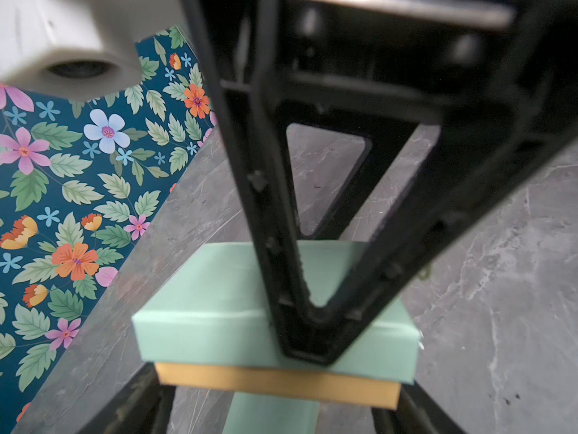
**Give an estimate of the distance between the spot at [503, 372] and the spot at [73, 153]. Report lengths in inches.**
26.5

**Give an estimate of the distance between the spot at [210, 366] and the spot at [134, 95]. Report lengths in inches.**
25.0

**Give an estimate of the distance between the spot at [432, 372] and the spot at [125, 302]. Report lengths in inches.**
18.8

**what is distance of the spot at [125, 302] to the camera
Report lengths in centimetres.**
43.4

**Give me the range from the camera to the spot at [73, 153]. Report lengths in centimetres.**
45.4

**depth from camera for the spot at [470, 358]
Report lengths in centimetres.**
19.7

